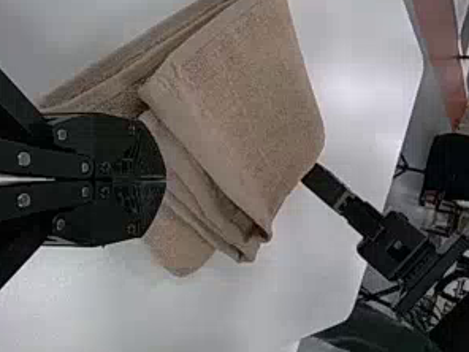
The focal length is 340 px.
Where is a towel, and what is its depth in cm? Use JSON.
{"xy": [209, 78], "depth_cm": 24.5}
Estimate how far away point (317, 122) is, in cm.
35.6
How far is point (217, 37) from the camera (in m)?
0.243
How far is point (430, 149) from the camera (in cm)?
432.5
